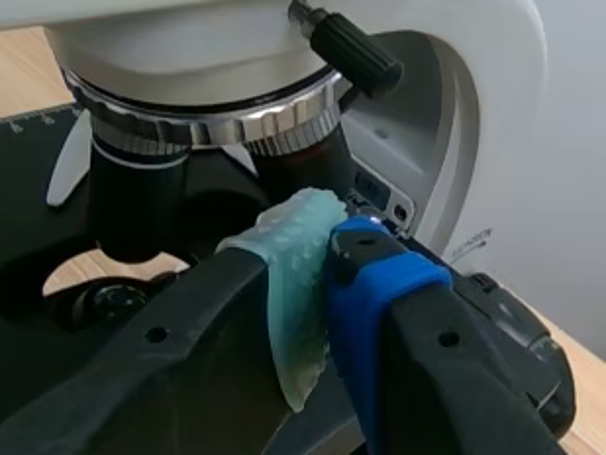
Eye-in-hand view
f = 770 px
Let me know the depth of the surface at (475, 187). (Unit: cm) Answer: 24.4 cm
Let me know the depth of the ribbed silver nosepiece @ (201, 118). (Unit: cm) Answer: 15.7 cm
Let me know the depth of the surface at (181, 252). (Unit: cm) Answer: 21.7 cm
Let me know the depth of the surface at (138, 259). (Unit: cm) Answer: 19.6 cm
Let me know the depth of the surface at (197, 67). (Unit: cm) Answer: 13.9 cm
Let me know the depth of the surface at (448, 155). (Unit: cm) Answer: 23.3 cm
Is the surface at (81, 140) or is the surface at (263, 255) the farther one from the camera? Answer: the surface at (81, 140)
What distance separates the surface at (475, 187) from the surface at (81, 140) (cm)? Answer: 12.0 cm
